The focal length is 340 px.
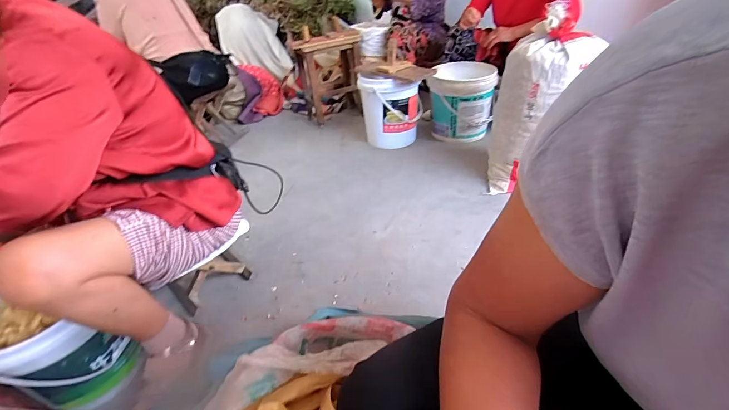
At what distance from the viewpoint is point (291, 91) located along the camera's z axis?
227.4 cm

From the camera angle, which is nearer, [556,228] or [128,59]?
[556,228]

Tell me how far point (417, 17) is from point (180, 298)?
5.761 ft

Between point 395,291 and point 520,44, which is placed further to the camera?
point 520,44

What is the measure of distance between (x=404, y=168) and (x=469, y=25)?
689 mm

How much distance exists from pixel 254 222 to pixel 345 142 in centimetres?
75.3

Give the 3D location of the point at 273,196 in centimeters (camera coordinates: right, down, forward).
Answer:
(-35.7, -3.2, 133.3)

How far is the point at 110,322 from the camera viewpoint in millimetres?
615

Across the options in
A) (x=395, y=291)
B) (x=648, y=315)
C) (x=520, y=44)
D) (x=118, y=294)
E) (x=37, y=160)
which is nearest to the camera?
(x=648, y=315)

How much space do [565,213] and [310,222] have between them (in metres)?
1.06

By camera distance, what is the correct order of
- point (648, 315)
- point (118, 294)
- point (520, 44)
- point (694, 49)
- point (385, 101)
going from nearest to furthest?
point (694, 49) < point (648, 315) < point (118, 294) < point (520, 44) < point (385, 101)

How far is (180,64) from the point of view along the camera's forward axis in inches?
61.10

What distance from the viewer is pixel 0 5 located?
0.56m

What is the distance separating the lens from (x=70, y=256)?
533 millimetres

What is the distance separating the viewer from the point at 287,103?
2.29 metres

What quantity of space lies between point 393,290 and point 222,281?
51.5 centimetres

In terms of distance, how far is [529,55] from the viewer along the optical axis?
3.361 ft

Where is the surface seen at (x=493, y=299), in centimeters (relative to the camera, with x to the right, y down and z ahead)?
(11.1, 8.1, 29.0)

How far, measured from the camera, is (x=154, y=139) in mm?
699

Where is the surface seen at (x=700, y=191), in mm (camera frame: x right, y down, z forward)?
(161, -7, 163)

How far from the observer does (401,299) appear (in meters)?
0.91

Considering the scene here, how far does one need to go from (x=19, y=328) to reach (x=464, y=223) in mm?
1131
